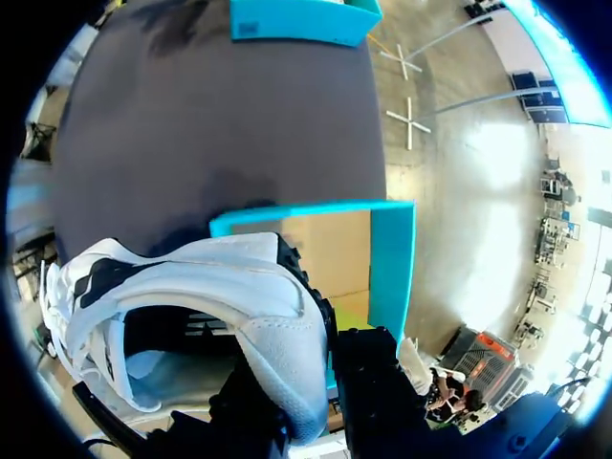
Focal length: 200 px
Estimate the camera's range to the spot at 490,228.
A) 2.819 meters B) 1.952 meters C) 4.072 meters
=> B)
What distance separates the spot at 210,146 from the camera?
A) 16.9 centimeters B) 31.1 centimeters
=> B)
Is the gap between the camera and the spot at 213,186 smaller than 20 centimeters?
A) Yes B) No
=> B)
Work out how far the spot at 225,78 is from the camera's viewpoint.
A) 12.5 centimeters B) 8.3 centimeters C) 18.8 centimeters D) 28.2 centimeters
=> D)
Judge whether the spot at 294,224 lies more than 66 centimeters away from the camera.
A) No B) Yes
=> A)
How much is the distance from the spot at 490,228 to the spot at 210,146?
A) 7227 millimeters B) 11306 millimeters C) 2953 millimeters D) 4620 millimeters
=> C)
